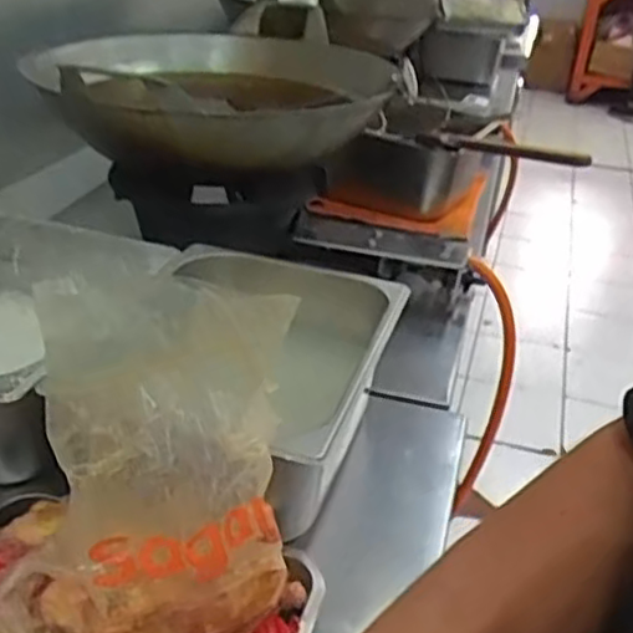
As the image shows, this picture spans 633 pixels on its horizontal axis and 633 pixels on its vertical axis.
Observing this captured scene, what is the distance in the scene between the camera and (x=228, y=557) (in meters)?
0.519

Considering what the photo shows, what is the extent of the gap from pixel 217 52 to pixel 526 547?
1.129 m

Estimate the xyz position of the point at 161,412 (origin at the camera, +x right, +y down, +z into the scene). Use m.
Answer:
(-0.099, 0.061, 0.511)

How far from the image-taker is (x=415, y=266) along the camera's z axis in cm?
116.3

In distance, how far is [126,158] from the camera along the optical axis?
108.3cm

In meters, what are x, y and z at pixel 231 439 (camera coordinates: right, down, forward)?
(-0.054, 0.079, 0.518)

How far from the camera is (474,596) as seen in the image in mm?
343

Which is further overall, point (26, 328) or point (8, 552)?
point (26, 328)

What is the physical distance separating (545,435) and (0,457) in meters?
1.953

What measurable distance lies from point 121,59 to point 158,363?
942 millimetres

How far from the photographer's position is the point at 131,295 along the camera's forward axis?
49.6 cm

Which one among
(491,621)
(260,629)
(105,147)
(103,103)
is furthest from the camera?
(105,147)

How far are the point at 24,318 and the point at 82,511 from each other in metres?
0.624

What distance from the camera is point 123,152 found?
1.073 m

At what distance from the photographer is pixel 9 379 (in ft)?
2.285

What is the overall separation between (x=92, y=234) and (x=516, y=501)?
762 millimetres

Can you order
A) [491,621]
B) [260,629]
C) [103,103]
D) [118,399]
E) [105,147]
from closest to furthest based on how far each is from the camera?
1. [491,621]
2. [118,399]
3. [260,629]
4. [103,103]
5. [105,147]

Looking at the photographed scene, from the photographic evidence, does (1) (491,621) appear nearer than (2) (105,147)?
Yes

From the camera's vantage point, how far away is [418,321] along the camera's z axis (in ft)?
3.668

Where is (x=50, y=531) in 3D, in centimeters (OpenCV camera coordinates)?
(-22.2, 17.9, 66.9)

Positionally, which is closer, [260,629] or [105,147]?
[260,629]

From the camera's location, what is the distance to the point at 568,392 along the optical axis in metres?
2.566

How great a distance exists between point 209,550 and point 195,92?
1.004 metres
